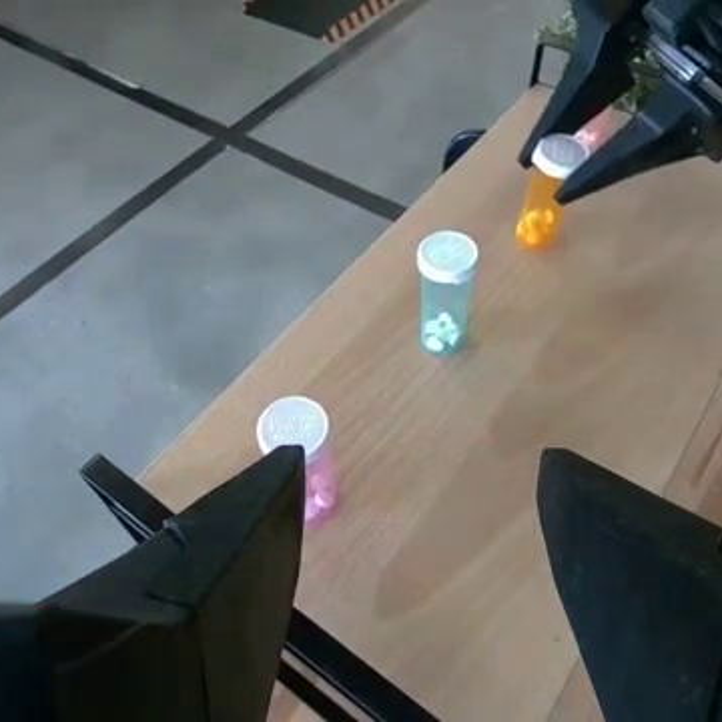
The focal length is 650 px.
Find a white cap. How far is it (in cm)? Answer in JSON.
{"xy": [448, 249], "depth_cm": 28.9}
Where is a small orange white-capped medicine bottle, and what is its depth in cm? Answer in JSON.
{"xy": [560, 153], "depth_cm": 33.1}
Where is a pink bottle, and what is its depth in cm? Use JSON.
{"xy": [293, 422], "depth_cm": 23.6}
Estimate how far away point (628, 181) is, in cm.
40.0
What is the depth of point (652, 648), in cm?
7.3
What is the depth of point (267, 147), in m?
2.056
